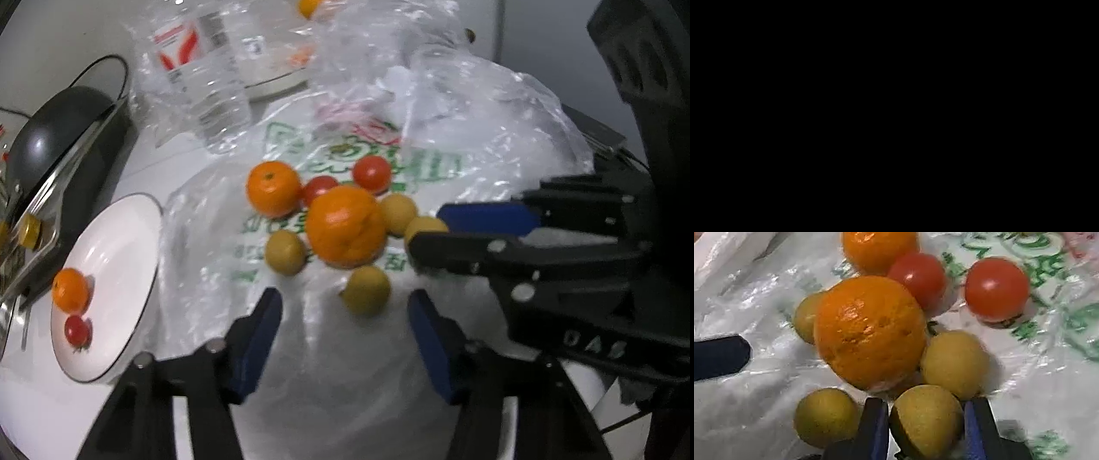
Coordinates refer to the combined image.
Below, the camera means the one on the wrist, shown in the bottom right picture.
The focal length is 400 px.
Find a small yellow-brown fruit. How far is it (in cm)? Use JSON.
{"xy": [926, 422], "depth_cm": 11.6}
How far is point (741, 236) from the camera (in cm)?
19.5
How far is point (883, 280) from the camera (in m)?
0.149
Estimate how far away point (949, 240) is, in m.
0.216
